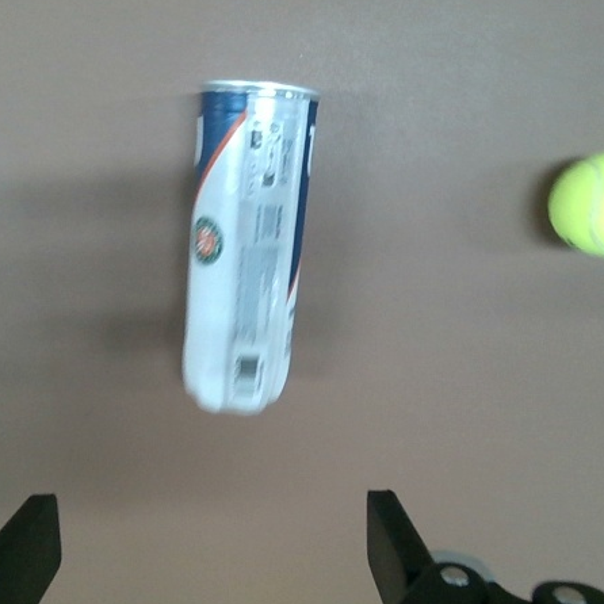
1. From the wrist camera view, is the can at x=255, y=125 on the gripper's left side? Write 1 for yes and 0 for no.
0
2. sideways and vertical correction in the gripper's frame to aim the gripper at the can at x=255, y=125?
Move the gripper 0.016 metres to the right and 0.150 metres up.
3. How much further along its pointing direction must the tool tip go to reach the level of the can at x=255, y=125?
0.162 metres along the approach axis.
